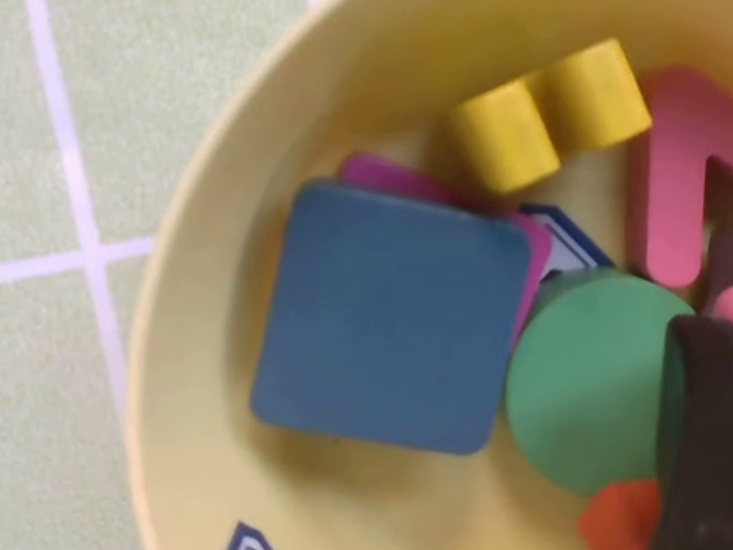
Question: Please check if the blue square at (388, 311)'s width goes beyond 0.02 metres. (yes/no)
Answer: yes

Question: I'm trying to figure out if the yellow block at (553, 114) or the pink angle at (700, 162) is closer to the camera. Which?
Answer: That's the yellow block.

